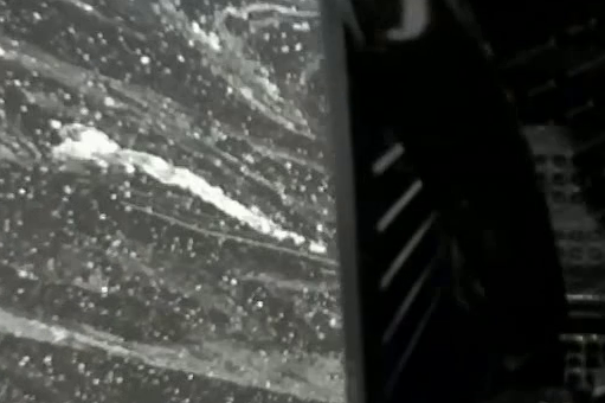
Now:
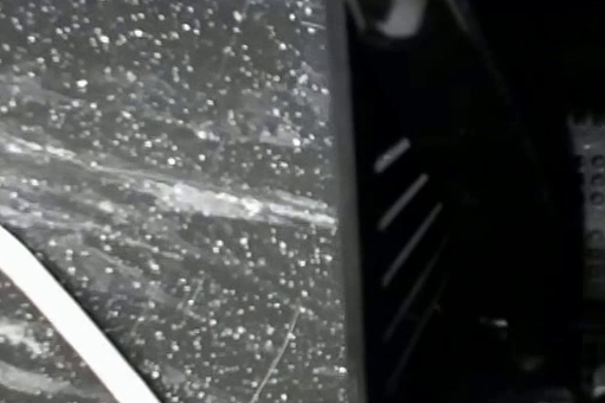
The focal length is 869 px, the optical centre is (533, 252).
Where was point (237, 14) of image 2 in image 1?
[67, 188]
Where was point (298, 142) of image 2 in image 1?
[106, 290]
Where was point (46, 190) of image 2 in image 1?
out of view
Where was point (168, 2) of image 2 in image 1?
[9, 171]
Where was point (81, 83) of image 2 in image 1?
out of view
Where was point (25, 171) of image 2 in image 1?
out of view
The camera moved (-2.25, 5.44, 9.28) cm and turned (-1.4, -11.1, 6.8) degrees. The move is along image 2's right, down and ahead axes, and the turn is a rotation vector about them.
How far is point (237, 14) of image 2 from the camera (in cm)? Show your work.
In image 1: (67, 188)
Lens distortion: small
With the camera's turn undone = (67, 188) rotated by (1.4, 11.1, -6.8) degrees = (260, 214)
Parallax in y = 214 - 14 = 200 px
Pixels from centre = 214 - 252 = -38 px
Depth = (focal length × move down - pixels from centre × move ahead) / parallax = (869 × 5.44 - (-38) × 9.28) / 200 = (4727.36 - (-352.64)) / 200 = 5080 / 200 = 25.4 cm
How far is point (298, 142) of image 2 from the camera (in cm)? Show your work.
In image 1: (106, 290)
Lens distortion: small
With the camera's turn undone = (106, 290) rotated by (1.4, 11.1, -6.8) degrees = (305, 304)
Parallax in y = 304 - 142 = 162 px
Pixels from centre = 304 - 252 = 52 px
Depth = (focal length × move down - pixels from centre × move ahead) / parallax = (869 × 5.44 - 52 × 9.28) / 162 = (4727.36 - 482.56) / 162 = 4244.8 / 162 = 26.2 cm
